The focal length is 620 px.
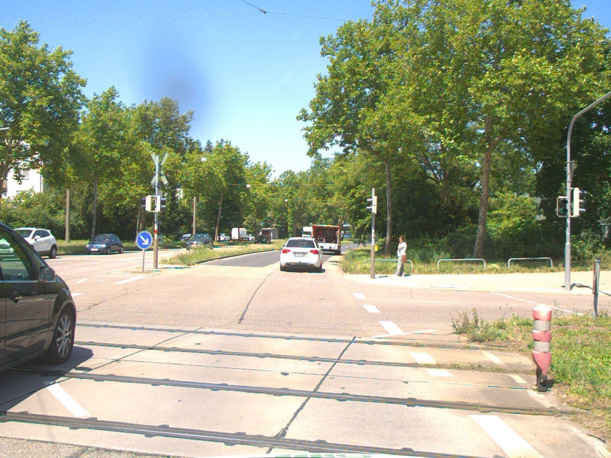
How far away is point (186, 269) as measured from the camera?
24633mm

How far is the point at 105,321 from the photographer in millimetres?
10420

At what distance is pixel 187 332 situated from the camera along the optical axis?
9558mm

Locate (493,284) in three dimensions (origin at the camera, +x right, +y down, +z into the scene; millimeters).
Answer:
(6330, 1780, 20943)

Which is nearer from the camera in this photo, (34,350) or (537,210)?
(34,350)

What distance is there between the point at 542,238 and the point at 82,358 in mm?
32731

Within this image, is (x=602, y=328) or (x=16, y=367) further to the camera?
(x=602, y=328)

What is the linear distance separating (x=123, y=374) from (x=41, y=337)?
3.09 feet

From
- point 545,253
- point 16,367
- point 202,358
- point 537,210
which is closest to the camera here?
point 16,367

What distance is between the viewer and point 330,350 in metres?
8.30

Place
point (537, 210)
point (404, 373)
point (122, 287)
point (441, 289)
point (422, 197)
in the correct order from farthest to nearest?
point (422, 197), point (537, 210), point (441, 289), point (122, 287), point (404, 373)

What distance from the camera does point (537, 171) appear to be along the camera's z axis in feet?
99.5

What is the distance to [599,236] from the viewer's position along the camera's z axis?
3417 centimetres

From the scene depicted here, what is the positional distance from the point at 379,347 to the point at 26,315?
4.64 m

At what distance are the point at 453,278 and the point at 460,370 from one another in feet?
51.1

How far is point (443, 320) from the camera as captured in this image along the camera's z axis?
11.6 meters

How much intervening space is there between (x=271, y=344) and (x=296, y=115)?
28248 millimetres

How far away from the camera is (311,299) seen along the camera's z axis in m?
14.9

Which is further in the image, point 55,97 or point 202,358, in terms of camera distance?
point 55,97

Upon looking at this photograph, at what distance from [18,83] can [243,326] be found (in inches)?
1462

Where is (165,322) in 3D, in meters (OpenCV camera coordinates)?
(-2.40, 1.52, 10.53)

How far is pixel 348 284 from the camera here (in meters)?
20.2

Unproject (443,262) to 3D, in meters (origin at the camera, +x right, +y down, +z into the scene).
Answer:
(6.38, 1.47, 28.69)
